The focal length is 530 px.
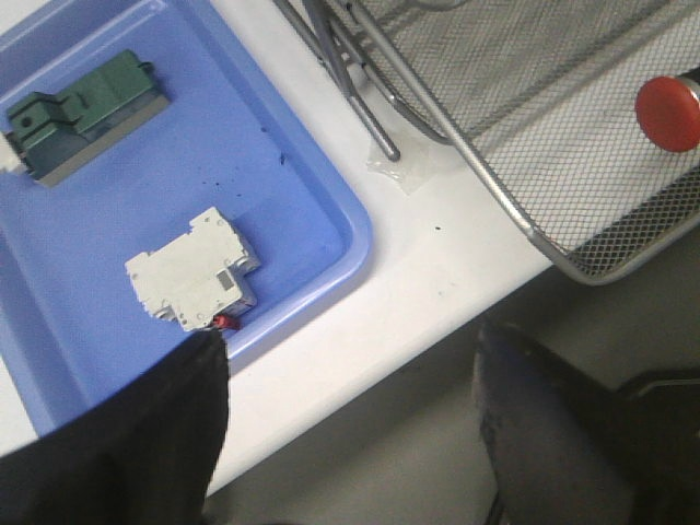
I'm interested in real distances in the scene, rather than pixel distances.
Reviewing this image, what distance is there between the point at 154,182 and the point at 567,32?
1.074 feet

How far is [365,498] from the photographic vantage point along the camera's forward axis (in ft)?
3.25

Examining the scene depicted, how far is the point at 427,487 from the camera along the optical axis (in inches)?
38.40

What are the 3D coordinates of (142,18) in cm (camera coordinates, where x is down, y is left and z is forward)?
(-18.6, 17.6, 45.7)

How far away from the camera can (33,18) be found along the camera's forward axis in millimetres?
434

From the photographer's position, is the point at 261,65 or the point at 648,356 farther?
the point at 648,356

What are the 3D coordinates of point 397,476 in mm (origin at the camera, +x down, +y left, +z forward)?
(437, -85, 991)

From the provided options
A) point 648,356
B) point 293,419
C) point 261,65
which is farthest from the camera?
point 648,356

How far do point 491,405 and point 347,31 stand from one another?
29.1 centimetres

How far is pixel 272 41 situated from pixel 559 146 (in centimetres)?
23.8

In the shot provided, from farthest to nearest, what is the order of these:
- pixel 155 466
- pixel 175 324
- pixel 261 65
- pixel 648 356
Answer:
pixel 648 356 > pixel 261 65 > pixel 175 324 > pixel 155 466

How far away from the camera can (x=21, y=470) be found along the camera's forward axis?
65 millimetres

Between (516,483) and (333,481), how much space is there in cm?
100.1

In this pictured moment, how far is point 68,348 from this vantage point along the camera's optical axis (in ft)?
1.28

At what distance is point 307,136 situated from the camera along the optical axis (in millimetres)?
378

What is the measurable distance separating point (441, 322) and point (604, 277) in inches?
4.97

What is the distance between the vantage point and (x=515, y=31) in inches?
15.71

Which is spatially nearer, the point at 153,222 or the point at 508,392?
the point at 508,392

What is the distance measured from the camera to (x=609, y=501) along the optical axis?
70mm

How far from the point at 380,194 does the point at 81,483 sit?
337 millimetres

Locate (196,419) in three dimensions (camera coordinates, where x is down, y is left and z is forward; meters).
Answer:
(0.033, 0.028, 0.097)

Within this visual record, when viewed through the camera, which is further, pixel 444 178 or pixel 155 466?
pixel 444 178

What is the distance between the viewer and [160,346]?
0.38m
